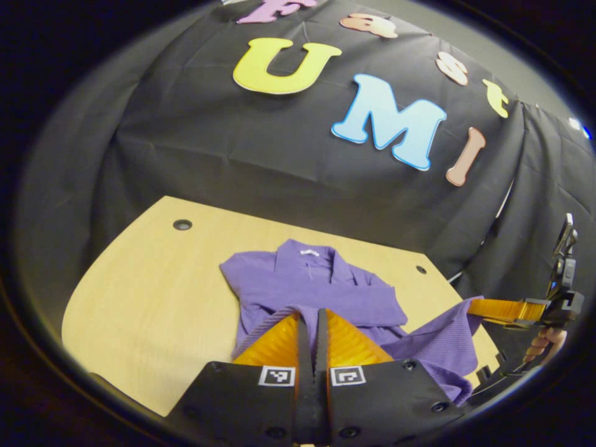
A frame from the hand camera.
measured distance the tabletop at [151, 298] to point [345, 174]:
71 centimeters.
camera-to-tabletop at [151, 298] distance:
29 centimeters.
which farther the purple garment at [313, 288] vs point [387, 204]:
Point [387, 204].
